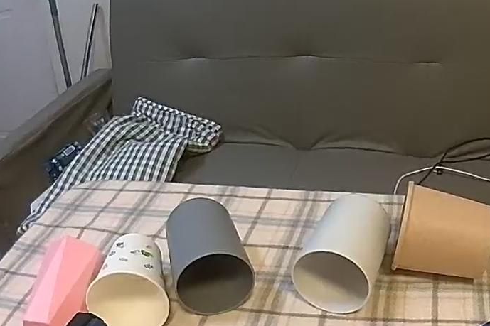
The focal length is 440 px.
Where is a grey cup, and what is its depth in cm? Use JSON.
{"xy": [212, 271], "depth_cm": 40.7}
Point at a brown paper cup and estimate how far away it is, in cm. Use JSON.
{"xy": [445, 232], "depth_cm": 37.3}
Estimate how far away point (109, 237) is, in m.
0.49
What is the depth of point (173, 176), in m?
0.99
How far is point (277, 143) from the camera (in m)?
1.12
